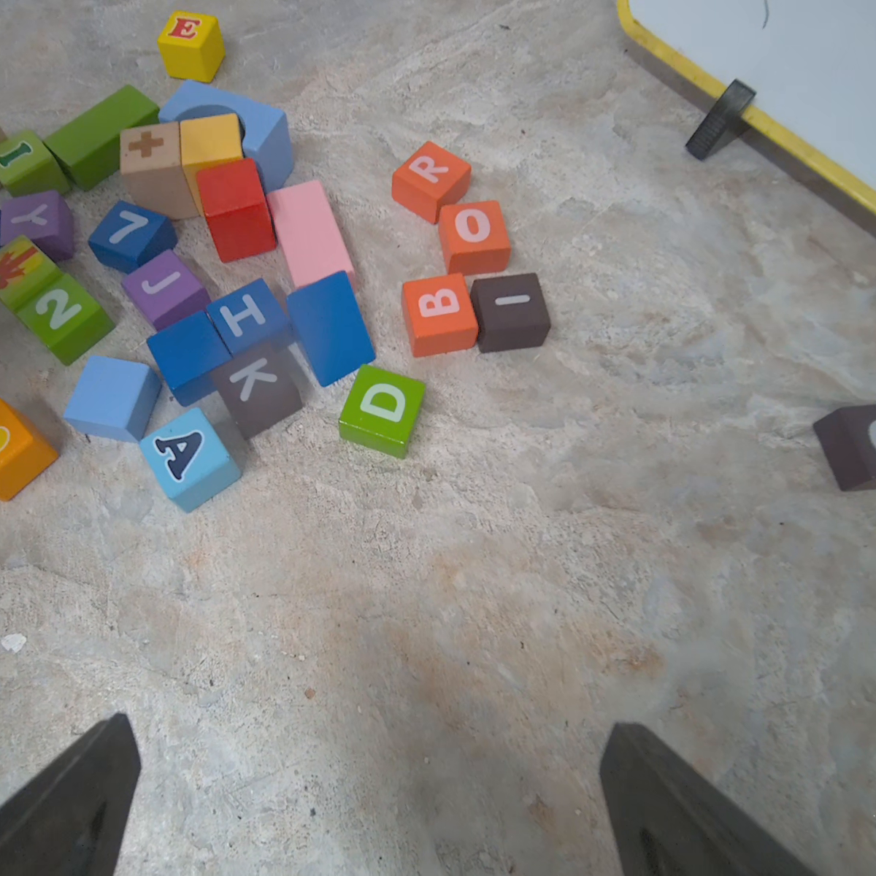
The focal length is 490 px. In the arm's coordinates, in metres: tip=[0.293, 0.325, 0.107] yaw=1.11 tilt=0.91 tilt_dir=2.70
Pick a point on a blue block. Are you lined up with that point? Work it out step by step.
Blue block: at (326, 317)
Going straight down, the gripper lands at: (373, 731)
Error right in the picture ≈ -0.022 m
Error up in the picture ≈ 0.155 m
Picture right, in the arm's axes = (cos(yaw), sin(yaw)) = (cos(1.11), sin(1.11)) = (0.445, 0.896)
Picture up, in the arm's axes = (-sin(yaw), cos(yaw)) = (-0.896, 0.445)
Move = error right * picture right + error up * picture up = -0.022 * (0.445, 0.896) + 0.155 * (-0.896, 0.445) = (-0.149, 0.049) m
New position = tip + move = (0.293, 0.325) + (-0.149, 0.049) = (0.144, 0.374) m
Distance to move = sqrt((-0.149)^2 + 0.049^2) = 0.157 m
Lined up (within 0.02 m)? 0.157 >= 0.02, so no
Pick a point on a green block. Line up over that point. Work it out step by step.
Green block: at (83, 144)
Going straight down, the gripper lands at: (373, 731)
Error right in the picture ≈ -0.163 m
Error up in the picture ≈ 0.272 m
Picture right, in the arm's axes = (cos(yaw), sin(yaw)) = (cos(1.11), sin(1.11)) = (0.445, 0.896)
Picture up, in the arm's axes = (-sin(yaw), cos(yaw)) = (-0.896, 0.445)
Move = error right * picture right + error up * picture up = -0.163 * (0.445, 0.896) + 0.272 * (-0.896, 0.445) = (-0.316, -0.025) m
New position = tip + move = (0.293, 0.325) + (-0.316, -0.025) = (-0.023, 0.300) m
Distance to move = sqrt((-0.316)^2 + (-0.025)^2) = 0.317 m
Lined up to begin with (within 0.02 m)? 0.317 >= 0.02, so no
